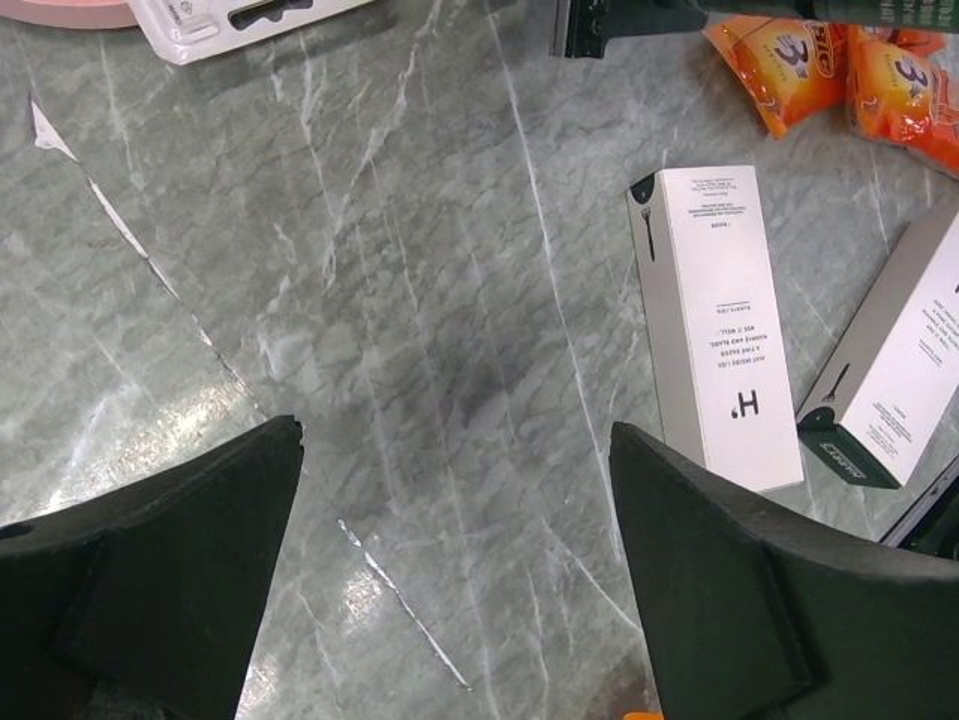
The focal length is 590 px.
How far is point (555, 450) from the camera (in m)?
0.297
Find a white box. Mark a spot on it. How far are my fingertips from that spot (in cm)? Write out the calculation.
Where the fingertips would meet: at (454, 433), depth ≈ 14.9 cm
White box: at (694, 216), depth ≈ 28.8 cm
Forward = object depth − fingertip depth = 28.8 − 14.9 = 13.9 cm
Right of the fingertips ≈ 11.3 cm
Down from the fingertips ≈ -9.0 cm
Straight-line distance = √(forward² + right² + down²) = √(13.9² + 11.3² + (-9.0)²) = 20.0 cm
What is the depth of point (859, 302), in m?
0.357
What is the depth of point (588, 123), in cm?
31.4
